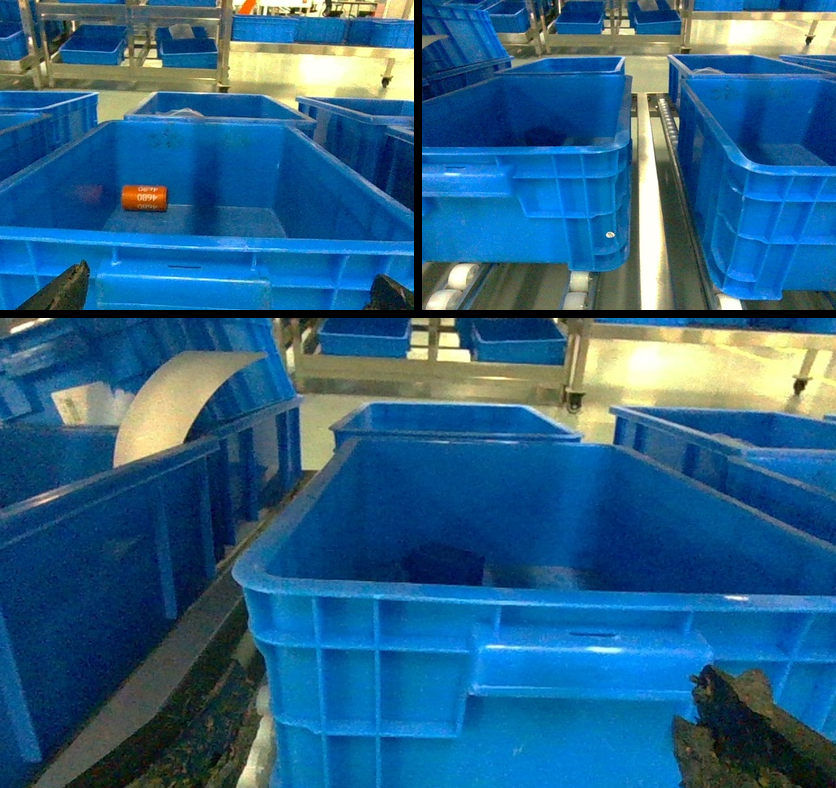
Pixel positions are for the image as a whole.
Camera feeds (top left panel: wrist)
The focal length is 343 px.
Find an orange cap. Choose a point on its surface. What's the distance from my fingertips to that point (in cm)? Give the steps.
Where the fingertips would meet: pixel (215, 275), depth: about 10.1 cm
Orange cap: pixel (144, 197), depth: about 59.7 cm
Ahead = object depth - fingertip depth = 59.7 - 10.1 = 49.6 cm
Right of the fingertips: about -8.0 cm
Down from the fingertips: about -2.4 cm
Total distance = sqrt(ahead^2 + right^2 + down^2) = sqrt(49.6^2 + (-8.0)^2 + (-2.4)^2) = 50.3 cm
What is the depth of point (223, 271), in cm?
20.5
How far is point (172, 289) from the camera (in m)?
0.204
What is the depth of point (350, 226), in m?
0.315
